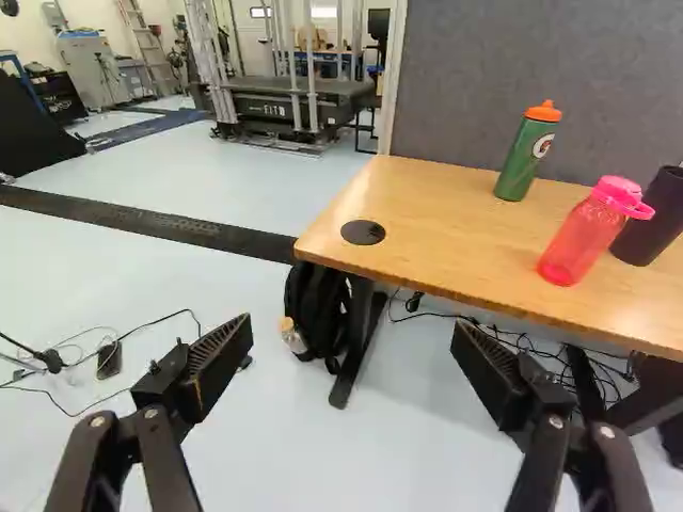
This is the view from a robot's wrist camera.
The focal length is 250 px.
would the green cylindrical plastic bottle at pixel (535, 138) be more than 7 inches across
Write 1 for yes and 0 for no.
0
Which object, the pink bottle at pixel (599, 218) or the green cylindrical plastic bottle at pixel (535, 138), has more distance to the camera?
green cylindrical plastic bottle
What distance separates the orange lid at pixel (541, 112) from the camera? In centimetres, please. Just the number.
53.5
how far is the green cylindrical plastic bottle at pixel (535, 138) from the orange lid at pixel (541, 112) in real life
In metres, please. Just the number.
0.050
